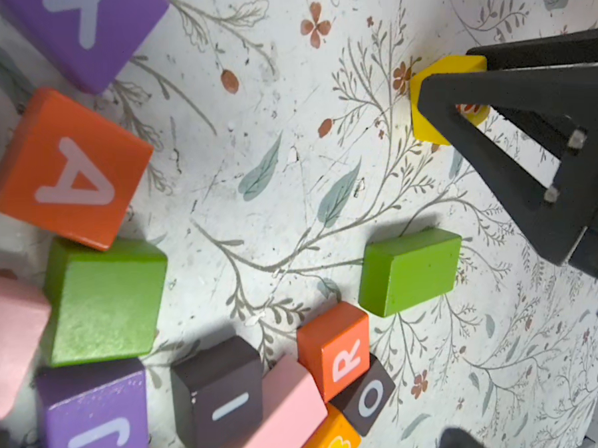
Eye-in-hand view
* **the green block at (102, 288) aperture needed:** 3.0 centimetres.
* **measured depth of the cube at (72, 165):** 10.7 centimetres.
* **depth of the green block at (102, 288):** 11.9 centimetres.
